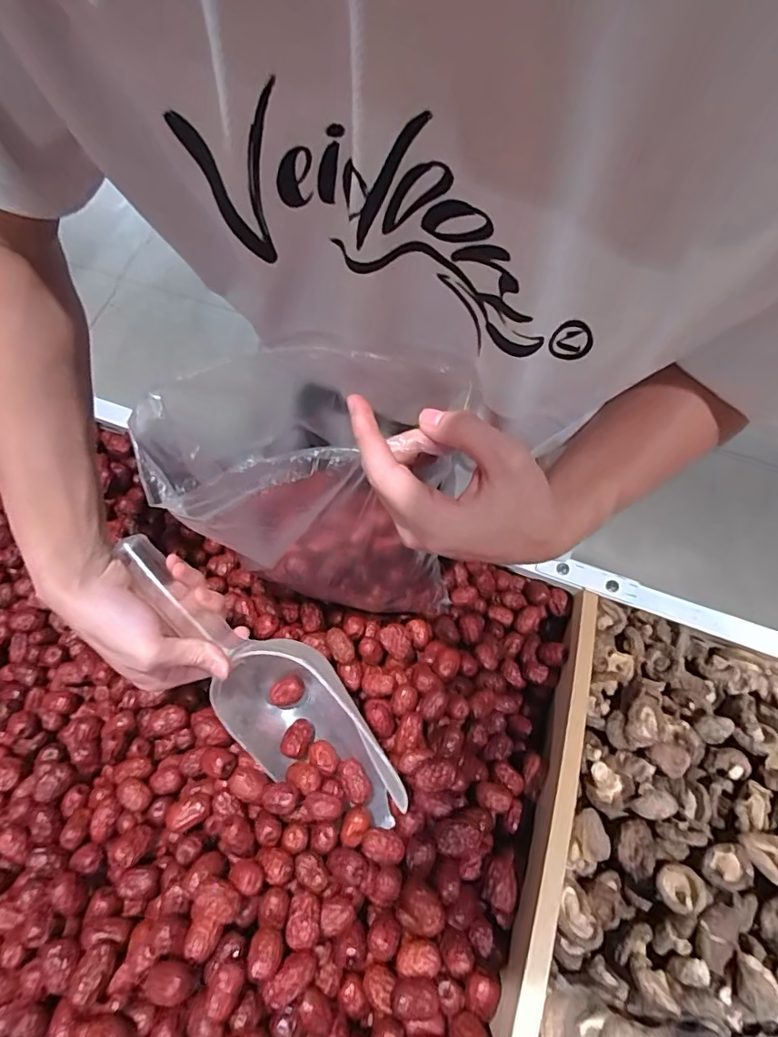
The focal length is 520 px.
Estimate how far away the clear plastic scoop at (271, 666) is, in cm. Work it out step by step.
Endpoints: (122, 540), (389, 828)
Actual size ~ 30.5 cm
Size in pixels = sqrt((389 - 122)**2 + (828 - 540)**2) = 393 px
Distance from the camera = focal length * actual size / size in pixels = 520 * 30.5 / 393 = 40.4 cm
